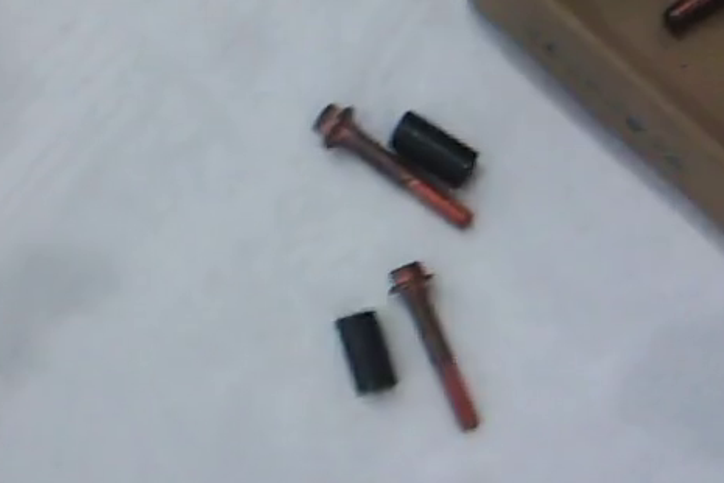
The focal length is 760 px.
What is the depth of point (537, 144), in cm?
32.4
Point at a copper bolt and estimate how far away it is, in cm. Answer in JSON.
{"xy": [337, 125], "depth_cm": 31.4}
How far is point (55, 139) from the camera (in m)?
0.334
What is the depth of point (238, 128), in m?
0.330
